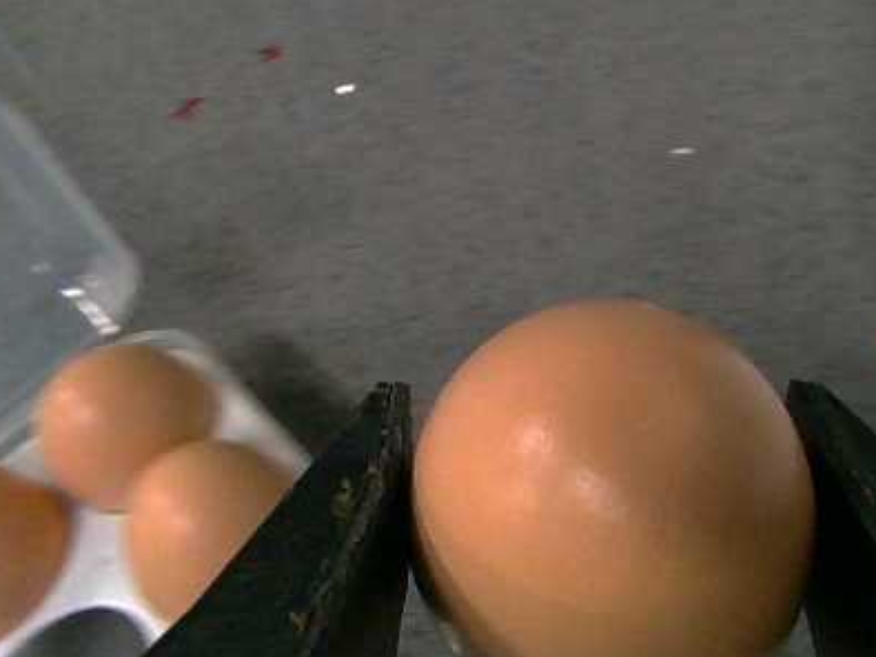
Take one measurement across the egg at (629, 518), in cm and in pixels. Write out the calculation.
True size ≈ 3.7 cm
Edge pixels: (413, 518), (812, 518)
Size in the image = 812 - 413 = 399 px
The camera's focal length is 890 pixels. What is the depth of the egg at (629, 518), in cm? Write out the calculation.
Depth = focal length · true size / size in the image = 890 · 3.7 / 399 = 8.3 cm
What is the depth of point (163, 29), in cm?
44.7
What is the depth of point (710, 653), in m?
0.075
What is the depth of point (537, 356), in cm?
8.5
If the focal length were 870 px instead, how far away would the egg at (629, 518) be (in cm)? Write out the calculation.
Depth = focal length · true size / size in the image = 870 · 3.7 / 399 = 8.1 cm
